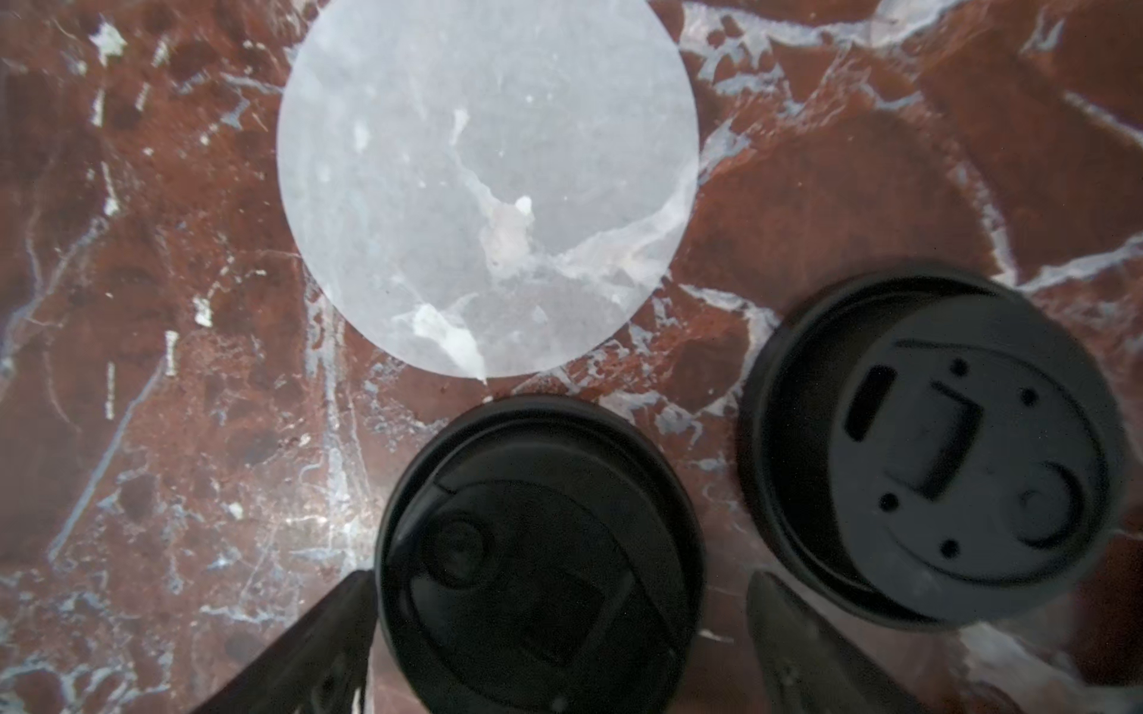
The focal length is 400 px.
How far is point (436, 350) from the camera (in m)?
0.116
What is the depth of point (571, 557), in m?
0.099
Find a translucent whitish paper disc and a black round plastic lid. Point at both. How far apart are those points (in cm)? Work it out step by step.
Translucent whitish paper disc: pixel (489, 186), depth ≈ 11.7 cm
Black round plastic lid: pixel (538, 544), depth ≈ 10.0 cm
Gap across the image ≈ 9.1 cm
Depth gap = 11.7 - 10.0 = 1.7 cm
Total distance = sqrt(gap across the image^2 + depth gap^2) = sqrt(9.1^2 + 1.7^2) = 9.3 cm
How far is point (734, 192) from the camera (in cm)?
11.4
